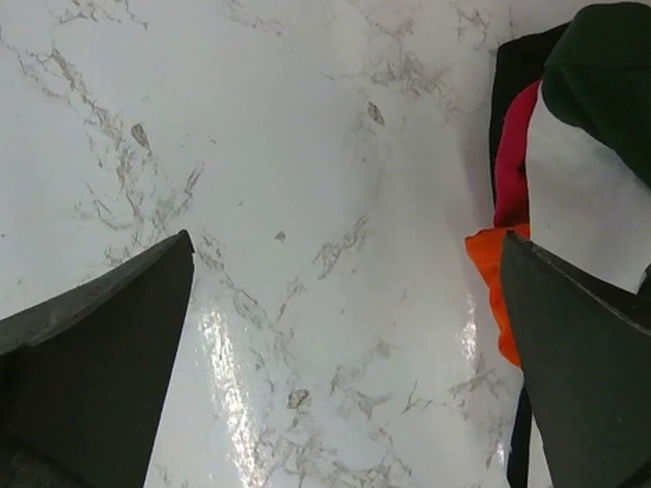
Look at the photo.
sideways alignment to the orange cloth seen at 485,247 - 6 centimeters right
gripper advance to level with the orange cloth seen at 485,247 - 5 centimeters
